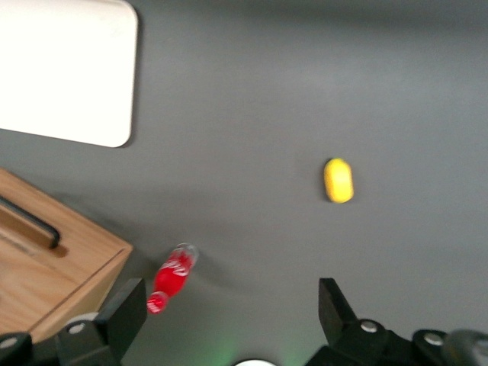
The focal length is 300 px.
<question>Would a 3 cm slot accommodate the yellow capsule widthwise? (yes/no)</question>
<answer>no</answer>
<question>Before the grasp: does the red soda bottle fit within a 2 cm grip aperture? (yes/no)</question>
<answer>no</answer>
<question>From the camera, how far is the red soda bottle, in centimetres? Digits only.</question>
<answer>52.2</answer>
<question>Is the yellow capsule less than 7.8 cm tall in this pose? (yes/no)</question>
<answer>yes</answer>
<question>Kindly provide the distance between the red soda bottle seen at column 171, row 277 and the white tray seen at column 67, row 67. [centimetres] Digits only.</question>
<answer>44.1</answer>
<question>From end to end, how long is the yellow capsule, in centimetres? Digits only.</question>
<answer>8.2</answer>
